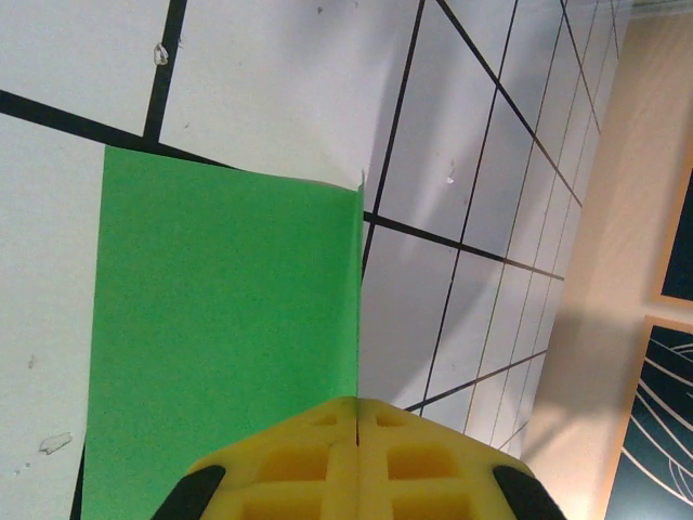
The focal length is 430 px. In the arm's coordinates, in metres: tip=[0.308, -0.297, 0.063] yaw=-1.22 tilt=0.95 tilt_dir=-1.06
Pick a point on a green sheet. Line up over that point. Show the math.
Green sheet: pixel (230, 268)
Going straight down, the gripper lands at: (207, 349)
Offset right in the picture ≈ 0.010 m
Offset up in the picture ≈ 0.022 m
Picture right, in the arm's axes = (cos(yaw), sin(yaw)) = (cos(-1.22), sin(-1.22)) = (0.344, -0.939)
Picture up, in the arm's axes = (-sin(yaw), cos(yaw)) = (0.939, 0.344)
Move = offset right · picture right + offset up · picture up = 0.010 · (0.344, -0.939) + 0.022 · (0.939, 0.344) = (0.024, -0.002) m
Goal = tip + move = (0.308, -0.297) + (0.024, -0.002) = (0.332, -0.299) m
Distance to move = √(0.024² + (-0.002)²) = 0.024 m
Lined up already (within 0.02 m)? 0.024 ≥ 0.02, so no
